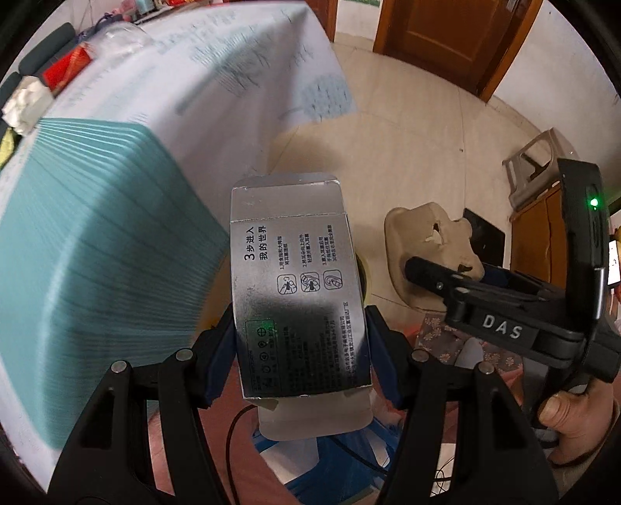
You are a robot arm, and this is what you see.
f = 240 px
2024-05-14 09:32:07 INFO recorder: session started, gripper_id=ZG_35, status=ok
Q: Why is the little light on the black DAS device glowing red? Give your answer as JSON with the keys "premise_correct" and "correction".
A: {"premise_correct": false, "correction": "The little light on the DAS device is green, not red, and the photo doesn't show why it is on."}
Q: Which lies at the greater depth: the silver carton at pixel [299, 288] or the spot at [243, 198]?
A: The spot at [243, 198]
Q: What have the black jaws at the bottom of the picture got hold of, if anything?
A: A silver-grey printed box
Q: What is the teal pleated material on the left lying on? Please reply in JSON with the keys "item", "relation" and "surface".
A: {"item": "teal pleated material", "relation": "on", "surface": "table covered with a white patterned cloth"}
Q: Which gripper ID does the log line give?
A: The log line gives the gripper ID as ZG_35.
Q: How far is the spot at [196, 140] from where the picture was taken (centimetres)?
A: 16.6 cm
